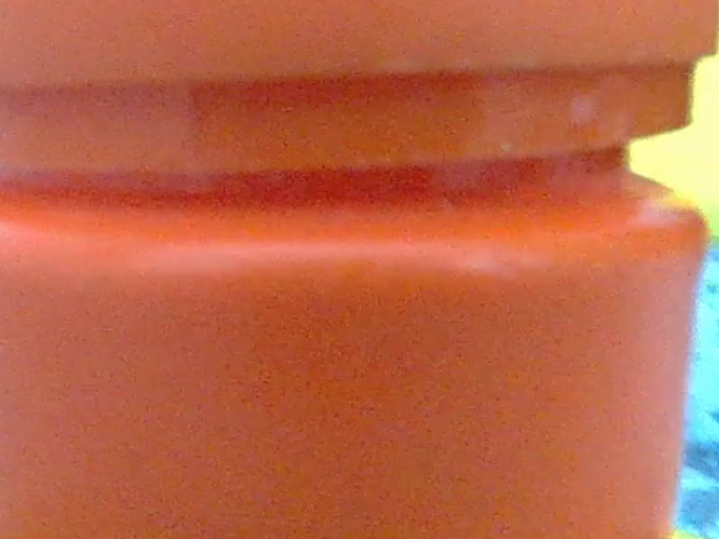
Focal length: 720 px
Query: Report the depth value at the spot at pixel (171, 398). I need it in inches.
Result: 1.7
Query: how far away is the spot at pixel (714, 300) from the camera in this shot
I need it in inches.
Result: 23.8
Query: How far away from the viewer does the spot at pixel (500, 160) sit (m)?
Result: 0.047
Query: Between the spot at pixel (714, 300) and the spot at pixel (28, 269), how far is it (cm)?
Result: 64.0
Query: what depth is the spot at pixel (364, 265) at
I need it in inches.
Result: 1.7
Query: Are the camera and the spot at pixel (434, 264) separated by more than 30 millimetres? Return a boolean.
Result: True
